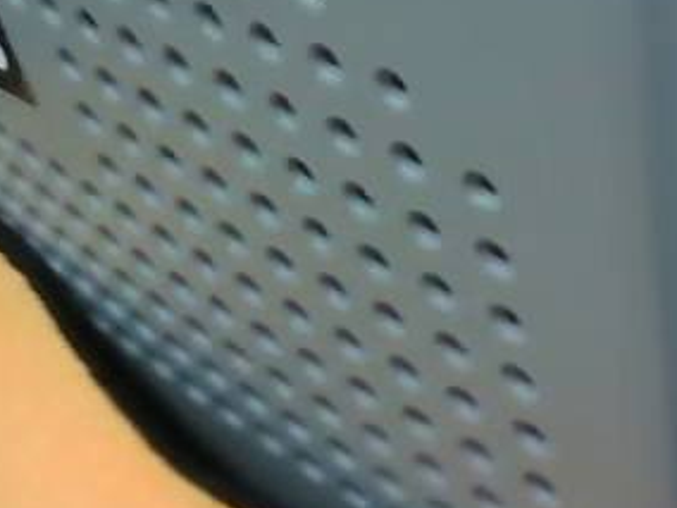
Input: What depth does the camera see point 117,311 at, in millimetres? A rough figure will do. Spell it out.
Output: Two hundred ninety-three millimetres
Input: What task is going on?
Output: Unclear; the view is too close to tell.
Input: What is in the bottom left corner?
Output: It is a plain tan-orange surface bordered by a black edge.
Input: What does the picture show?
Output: A blurry close-up of a grey surface with rows of small round holes, with a dark edge and a tan area beside it.
